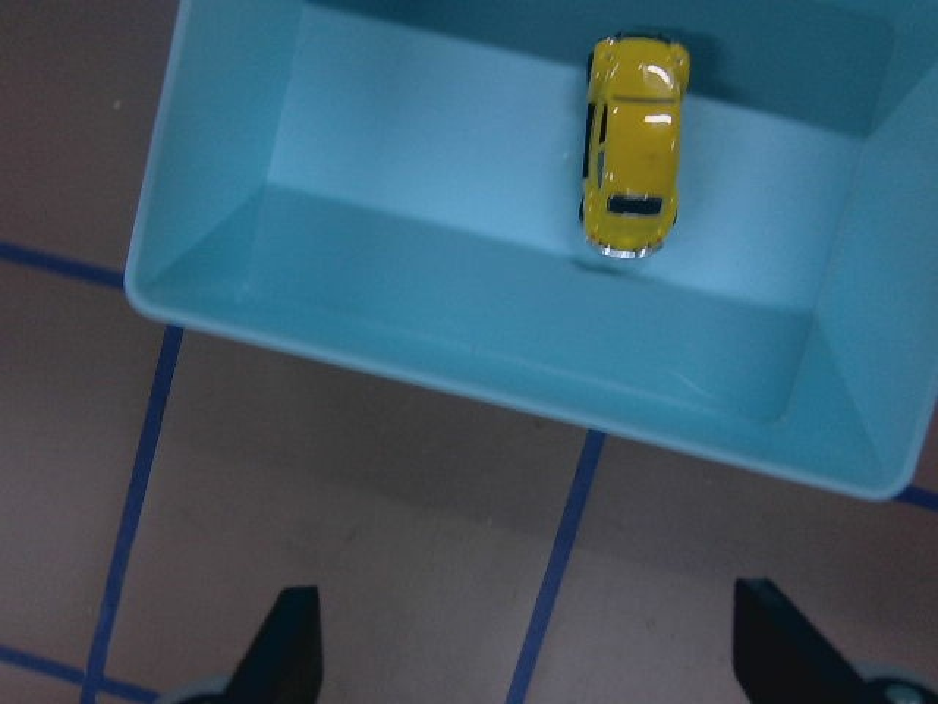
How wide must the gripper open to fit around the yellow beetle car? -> 4.6 cm
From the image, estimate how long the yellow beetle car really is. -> 10.6 cm
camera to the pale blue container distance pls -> 36.4 cm
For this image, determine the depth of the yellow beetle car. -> 32.3 cm
